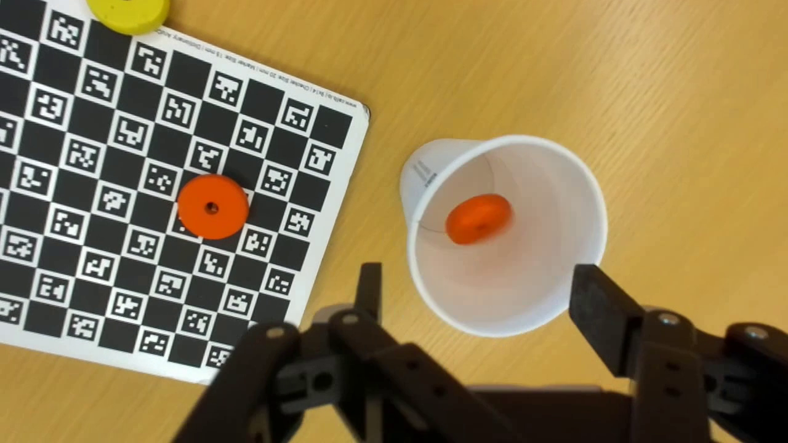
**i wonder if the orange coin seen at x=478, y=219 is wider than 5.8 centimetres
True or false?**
false

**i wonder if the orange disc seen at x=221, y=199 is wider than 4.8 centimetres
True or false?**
false

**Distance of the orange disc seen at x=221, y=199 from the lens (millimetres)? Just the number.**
251

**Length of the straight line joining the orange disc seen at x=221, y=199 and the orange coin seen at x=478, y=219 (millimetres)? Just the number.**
149

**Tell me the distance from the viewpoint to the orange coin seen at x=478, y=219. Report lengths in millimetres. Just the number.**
274

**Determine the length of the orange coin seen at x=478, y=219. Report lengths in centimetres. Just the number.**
4.2

